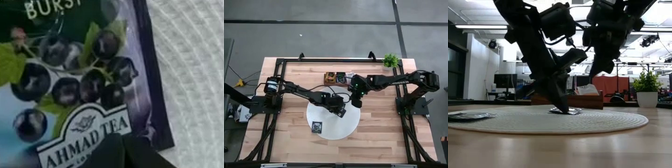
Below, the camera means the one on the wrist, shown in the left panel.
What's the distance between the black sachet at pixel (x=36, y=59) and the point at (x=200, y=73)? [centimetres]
5 cm
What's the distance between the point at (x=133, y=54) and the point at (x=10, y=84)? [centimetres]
3 cm
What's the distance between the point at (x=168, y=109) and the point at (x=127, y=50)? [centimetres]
2 cm
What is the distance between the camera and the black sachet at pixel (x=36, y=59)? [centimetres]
8 cm
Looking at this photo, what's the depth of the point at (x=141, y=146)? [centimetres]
10 cm
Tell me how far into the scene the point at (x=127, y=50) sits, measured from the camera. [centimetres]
9 cm
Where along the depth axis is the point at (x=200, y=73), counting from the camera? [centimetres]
11 cm
